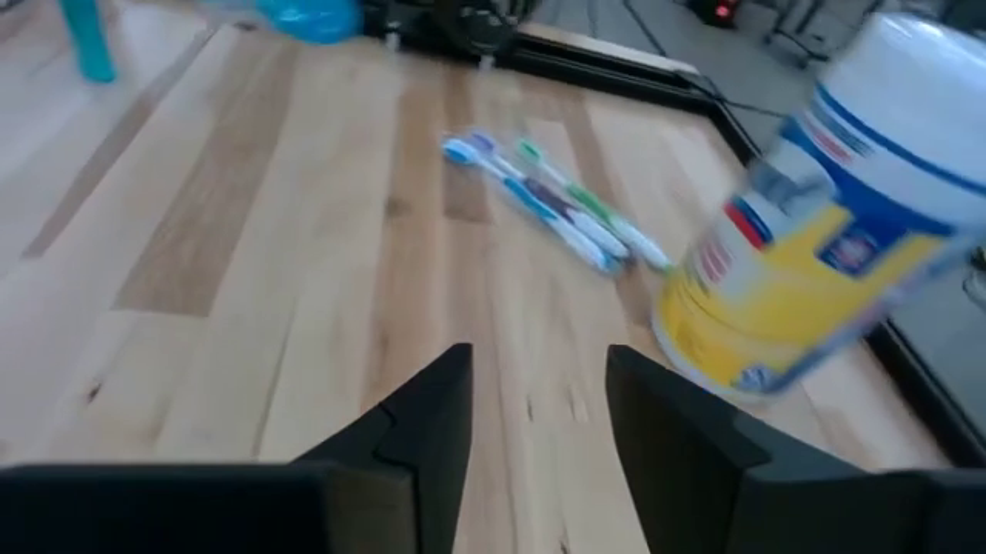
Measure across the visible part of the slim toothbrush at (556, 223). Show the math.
True size ≈ 18.4 cm
Edge pixels: (444, 140), (617, 269)
Size in pixels = √((617 - 444)² + (269 - 140)²) = 216 px
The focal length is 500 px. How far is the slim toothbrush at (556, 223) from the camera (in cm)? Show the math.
Depth = focal length · true size / size in pixels = 500 · 18.4 / 216 = 42.6 cm
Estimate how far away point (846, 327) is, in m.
0.268
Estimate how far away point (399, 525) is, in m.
0.053
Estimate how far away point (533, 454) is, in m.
0.268
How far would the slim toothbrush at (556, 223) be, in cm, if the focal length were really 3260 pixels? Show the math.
Depth = focal length · true size / size in pixels = 3260 · 18.4 / 216 = 277.7 cm
